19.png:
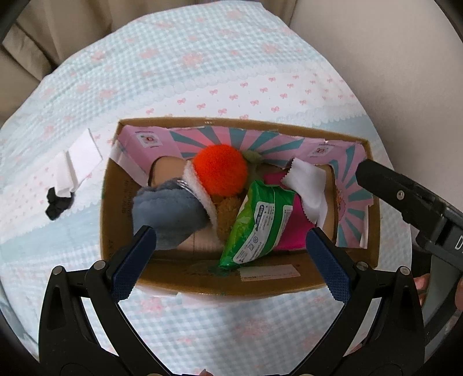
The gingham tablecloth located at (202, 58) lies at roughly 326 mm from the camera.
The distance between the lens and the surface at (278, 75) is 327 mm.
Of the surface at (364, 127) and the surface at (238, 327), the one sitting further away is the surface at (364, 127).
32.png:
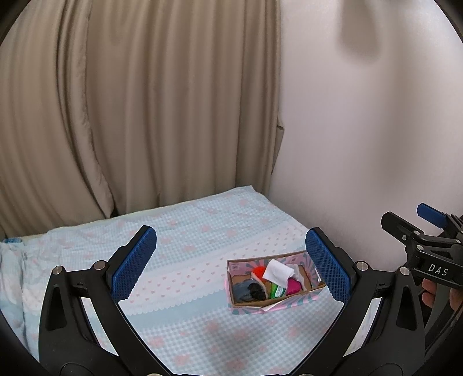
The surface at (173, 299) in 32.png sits 493 mm from the camera.
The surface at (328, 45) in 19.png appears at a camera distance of 444 mm.
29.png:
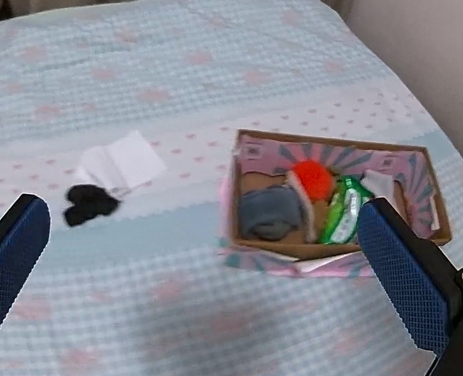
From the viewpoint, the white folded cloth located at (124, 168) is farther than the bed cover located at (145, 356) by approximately 142 mm.
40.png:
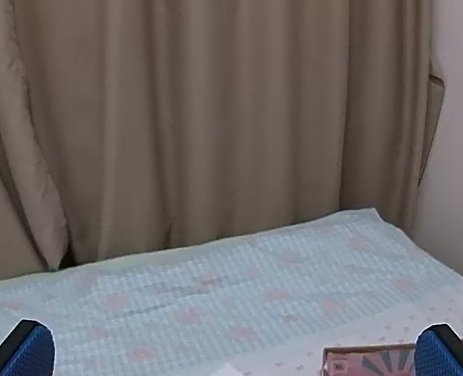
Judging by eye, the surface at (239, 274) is 980 mm from the camera.
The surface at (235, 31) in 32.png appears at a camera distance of 755 mm.
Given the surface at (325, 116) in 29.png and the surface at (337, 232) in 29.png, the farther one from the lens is the surface at (325, 116) in 29.png.
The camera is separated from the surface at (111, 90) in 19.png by 298 mm.
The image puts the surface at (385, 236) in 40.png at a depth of 1103 mm.
